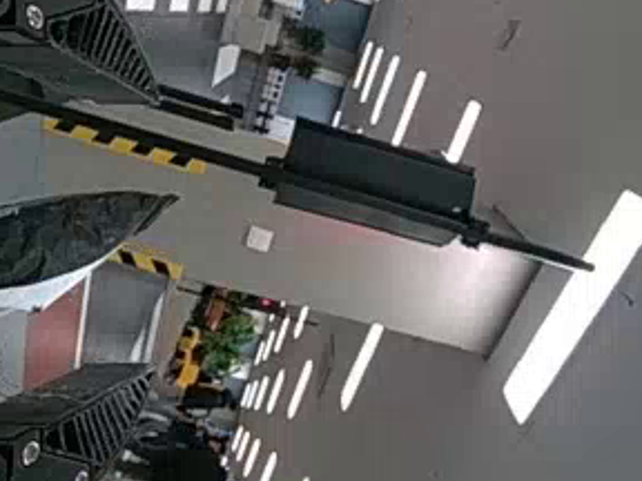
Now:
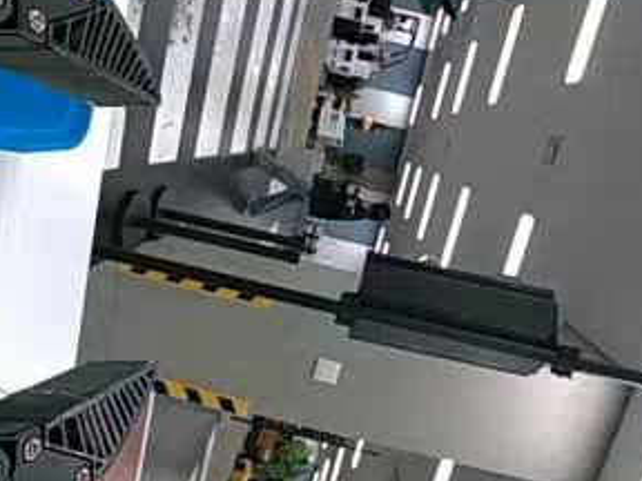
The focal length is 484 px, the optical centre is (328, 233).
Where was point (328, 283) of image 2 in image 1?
[260, 150]
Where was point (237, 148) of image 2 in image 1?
[178, 5]
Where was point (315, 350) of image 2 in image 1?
[246, 218]
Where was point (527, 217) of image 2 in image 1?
[474, 104]
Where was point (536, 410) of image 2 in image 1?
[452, 283]
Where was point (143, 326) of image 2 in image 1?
[72, 186]
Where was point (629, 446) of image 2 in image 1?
[528, 315]
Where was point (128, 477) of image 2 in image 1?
[70, 334]
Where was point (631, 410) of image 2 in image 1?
[535, 285]
